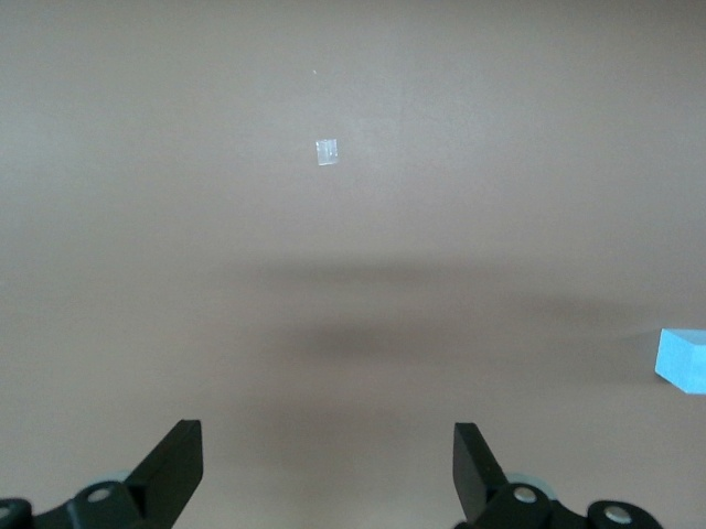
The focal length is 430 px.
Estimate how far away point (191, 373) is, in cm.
59.2
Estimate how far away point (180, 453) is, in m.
0.131
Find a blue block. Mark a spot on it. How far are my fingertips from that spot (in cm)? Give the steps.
Where the fingertips would meet: pixel (329, 430), depth ≈ 16.4 cm
Blue block: pixel (684, 359), depth ≈ 51.8 cm
Forward = object depth − fingertip depth = 51.8 − 16.4 = 35.4 cm
Right of the fingertips ≈ 41.2 cm
Down from the fingertips ≈ 4.9 cm
Distance = √(forward² + right² + down²) = √(35.4² + 41.2² + 4.9²) = 54.5 cm
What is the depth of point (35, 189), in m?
0.543
